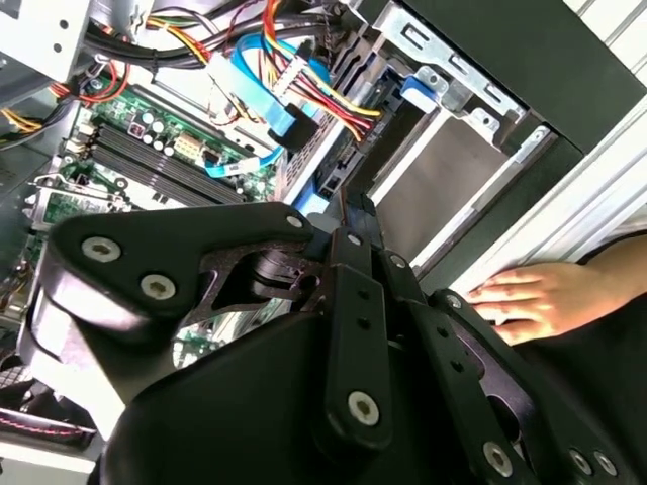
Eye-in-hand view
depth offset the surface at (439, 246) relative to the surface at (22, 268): -6.5 inches
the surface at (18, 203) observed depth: 12.6 inches
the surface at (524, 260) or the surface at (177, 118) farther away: The surface at (524, 260)
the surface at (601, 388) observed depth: 20.4 inches
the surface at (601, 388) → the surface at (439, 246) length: 18.1 inches
